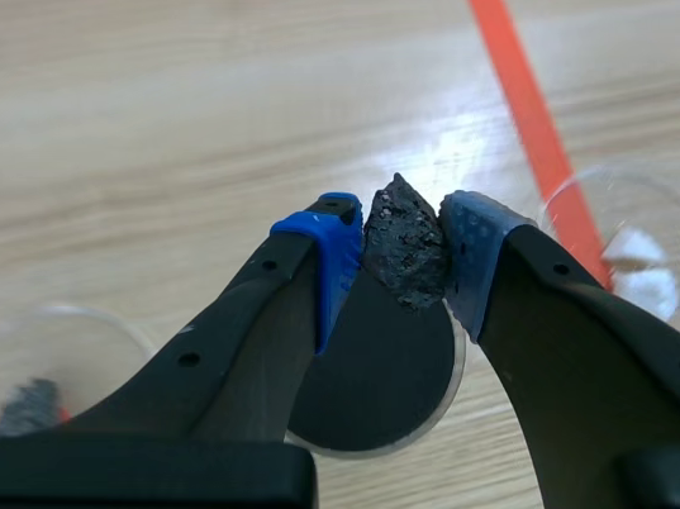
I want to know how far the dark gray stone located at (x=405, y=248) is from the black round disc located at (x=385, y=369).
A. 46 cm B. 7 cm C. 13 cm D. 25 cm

B

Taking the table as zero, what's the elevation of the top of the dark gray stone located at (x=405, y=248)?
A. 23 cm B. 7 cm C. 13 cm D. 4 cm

B

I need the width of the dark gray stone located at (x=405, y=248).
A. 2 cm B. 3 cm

B

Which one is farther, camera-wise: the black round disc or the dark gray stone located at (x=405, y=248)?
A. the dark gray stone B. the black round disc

B

